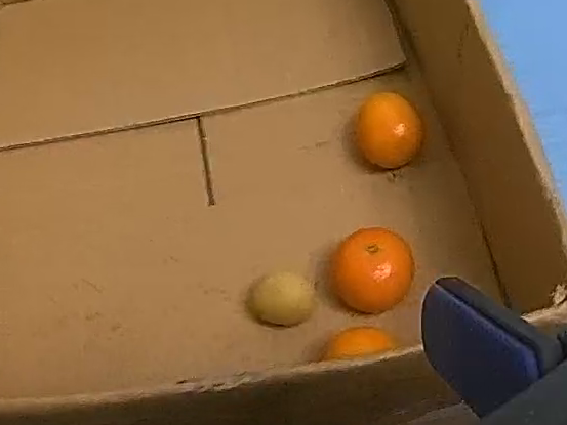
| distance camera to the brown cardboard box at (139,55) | 49.1 cm |
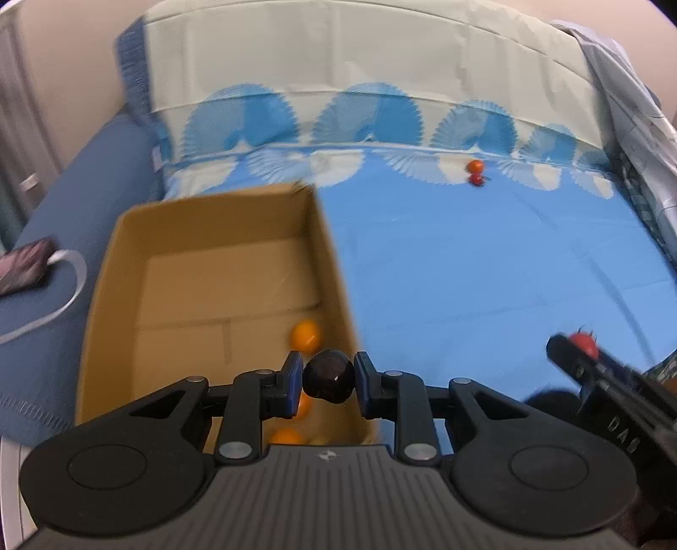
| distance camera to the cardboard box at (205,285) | 43.0 cm |
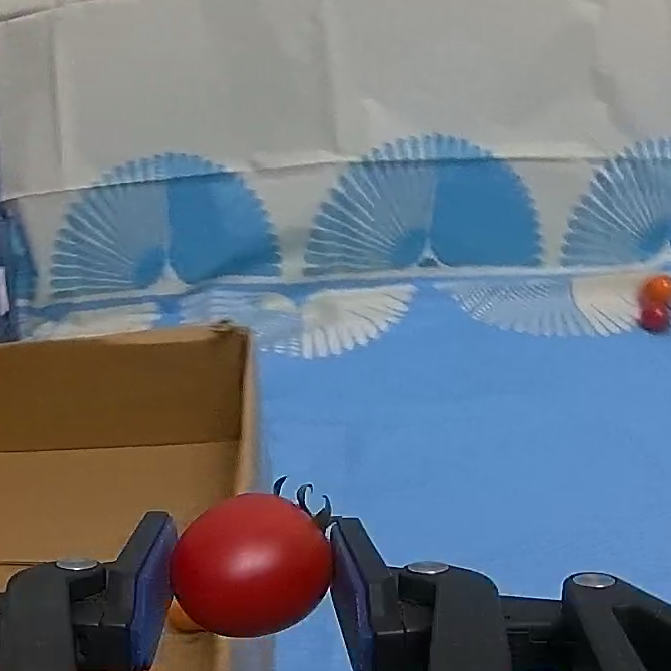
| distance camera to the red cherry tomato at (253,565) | 12.7 cm |
